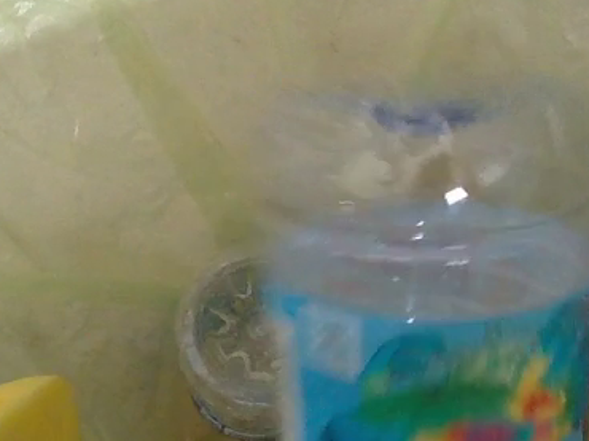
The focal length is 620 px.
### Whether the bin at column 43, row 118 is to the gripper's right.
No

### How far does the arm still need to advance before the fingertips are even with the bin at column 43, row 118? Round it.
0.11 m

